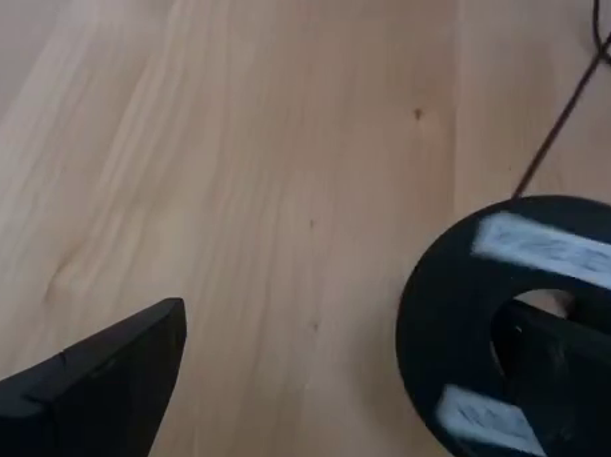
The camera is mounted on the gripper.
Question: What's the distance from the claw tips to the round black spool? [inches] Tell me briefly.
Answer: Close to 1.2 inches.

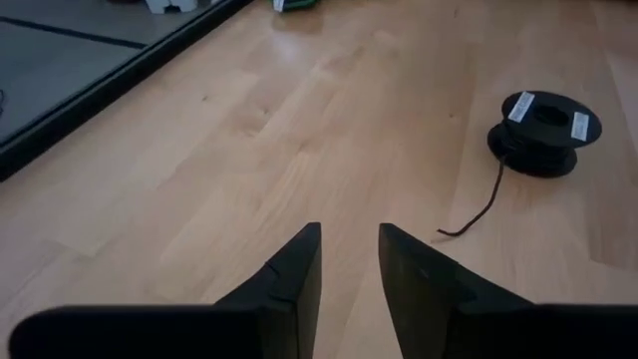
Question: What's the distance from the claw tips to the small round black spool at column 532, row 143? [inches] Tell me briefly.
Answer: Close to 7.6 inches.

